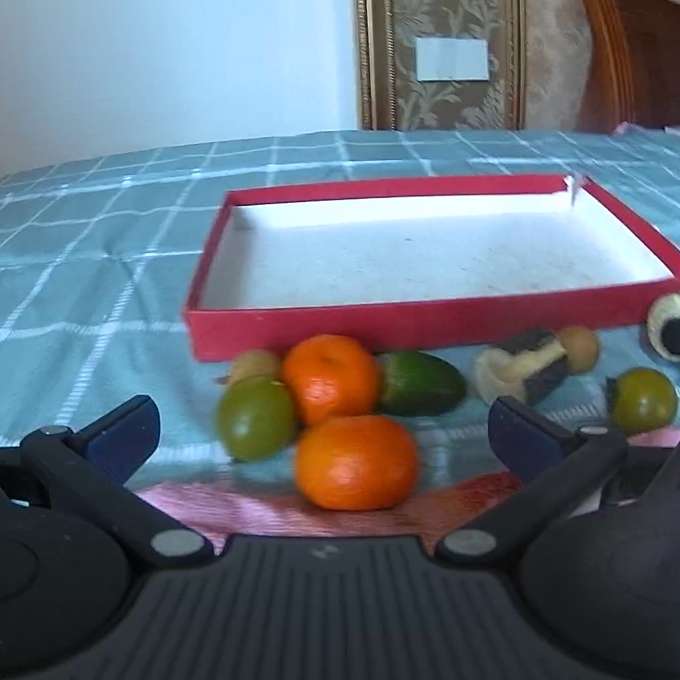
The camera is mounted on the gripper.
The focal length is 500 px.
open gripper how much for the green round fruit at (254, 415)? Measure in m. Number only.
=> 0.03
From this vantage point, how far off is the green round fruit at (254, 415)? Measure in m. Number only.
=> 0.19
